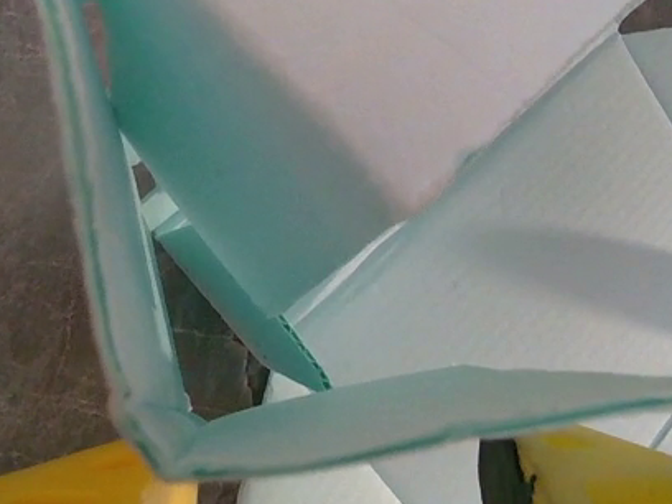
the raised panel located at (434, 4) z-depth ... 4.8 cm.
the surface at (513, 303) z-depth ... 17.8 cm.
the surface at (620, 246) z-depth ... 19.3 cm.
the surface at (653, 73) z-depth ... 19.9 cm.
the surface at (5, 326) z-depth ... 13.1 cm.
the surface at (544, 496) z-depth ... 7.0 cm.
